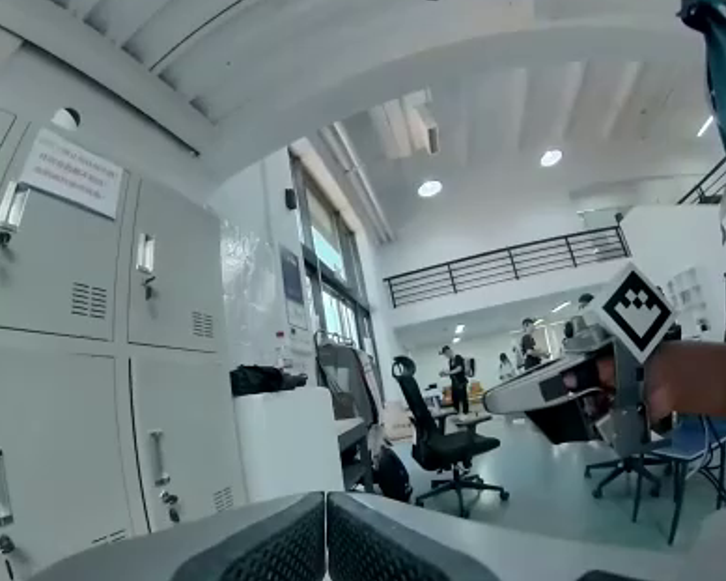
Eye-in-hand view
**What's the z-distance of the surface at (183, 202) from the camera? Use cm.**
Approx. 73 cm.

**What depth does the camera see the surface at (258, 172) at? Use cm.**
Approx. 239 cm.

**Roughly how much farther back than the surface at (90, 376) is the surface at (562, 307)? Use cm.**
Approx. 609 cm.

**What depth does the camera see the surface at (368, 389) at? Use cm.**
Approx. 243 cm.

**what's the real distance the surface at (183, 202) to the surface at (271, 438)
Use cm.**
Approx. 74 cm.

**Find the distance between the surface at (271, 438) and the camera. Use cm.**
Approx. 70 cm.

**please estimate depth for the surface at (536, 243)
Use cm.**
Approx. 689 cm.

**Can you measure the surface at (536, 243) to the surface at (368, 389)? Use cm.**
Approx. 660 cm.

